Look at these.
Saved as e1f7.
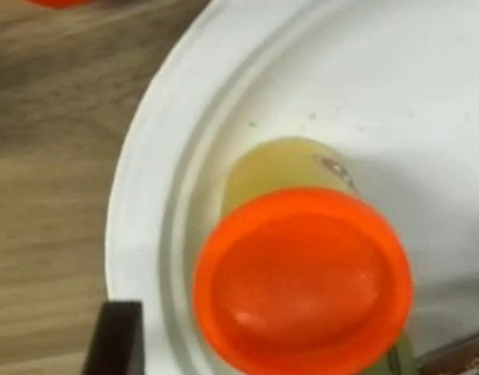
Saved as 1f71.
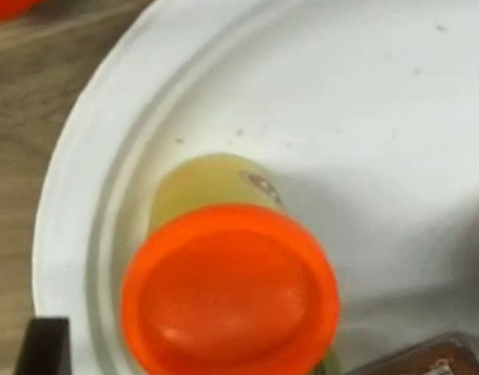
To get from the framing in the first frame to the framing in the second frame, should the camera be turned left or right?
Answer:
right
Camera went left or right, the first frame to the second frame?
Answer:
right
